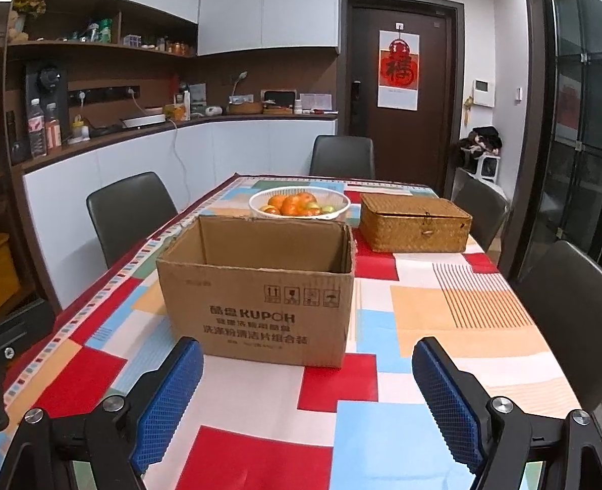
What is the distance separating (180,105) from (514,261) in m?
2.508

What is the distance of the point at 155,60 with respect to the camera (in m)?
1.829

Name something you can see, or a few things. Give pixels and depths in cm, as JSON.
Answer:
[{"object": "cardboard box", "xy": [255, 304], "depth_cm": 34.8}, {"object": "worktop", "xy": [353, 455], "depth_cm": 27.0}, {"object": "wicker box", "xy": [415, 223], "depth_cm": 66.6}]

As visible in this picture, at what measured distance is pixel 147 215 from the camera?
104.3 cm

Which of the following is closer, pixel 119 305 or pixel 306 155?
pixel 119 305

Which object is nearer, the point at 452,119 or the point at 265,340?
the point at 265,340

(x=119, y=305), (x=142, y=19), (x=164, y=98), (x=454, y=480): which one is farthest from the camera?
(x=164, y=98)

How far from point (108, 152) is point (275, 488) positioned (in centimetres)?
137.9

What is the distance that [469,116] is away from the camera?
81.17 inches

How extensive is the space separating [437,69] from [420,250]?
2201 millimetres

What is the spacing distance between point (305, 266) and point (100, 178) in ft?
3.649

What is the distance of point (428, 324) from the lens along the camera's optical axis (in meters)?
0.466

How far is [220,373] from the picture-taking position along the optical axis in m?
0.377

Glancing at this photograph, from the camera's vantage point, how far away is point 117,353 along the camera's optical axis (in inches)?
15.37

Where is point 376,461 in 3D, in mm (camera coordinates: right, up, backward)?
(78, -226, -261)

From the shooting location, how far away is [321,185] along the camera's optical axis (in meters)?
1.220

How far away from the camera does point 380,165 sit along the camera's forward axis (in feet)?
8.365

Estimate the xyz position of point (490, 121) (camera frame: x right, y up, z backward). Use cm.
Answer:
(152.1, 100.5, -203.2)
